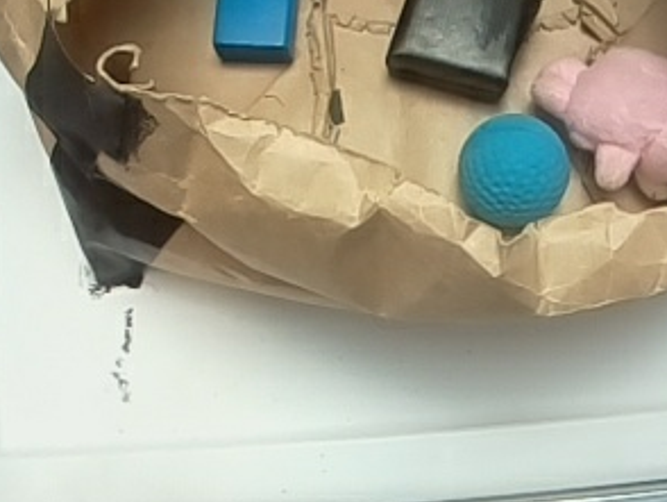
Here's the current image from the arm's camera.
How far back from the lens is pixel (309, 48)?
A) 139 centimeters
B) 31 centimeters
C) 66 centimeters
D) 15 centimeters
B
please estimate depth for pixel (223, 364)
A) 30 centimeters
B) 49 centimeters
A
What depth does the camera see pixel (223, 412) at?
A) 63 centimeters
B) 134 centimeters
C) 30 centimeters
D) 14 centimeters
C
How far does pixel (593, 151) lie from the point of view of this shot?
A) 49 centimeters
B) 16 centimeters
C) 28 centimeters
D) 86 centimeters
C
